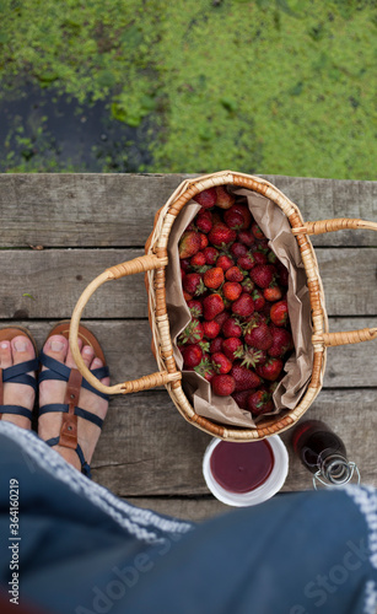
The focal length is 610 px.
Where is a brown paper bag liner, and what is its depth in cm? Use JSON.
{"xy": [295, 311], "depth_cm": 84.0}
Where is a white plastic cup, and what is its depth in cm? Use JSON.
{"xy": [257, 491], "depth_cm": 85.3}
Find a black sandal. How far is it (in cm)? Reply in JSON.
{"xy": [71, 393], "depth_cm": 91.7}
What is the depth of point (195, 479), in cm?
91.5
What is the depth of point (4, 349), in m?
0.885
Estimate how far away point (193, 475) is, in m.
0.915
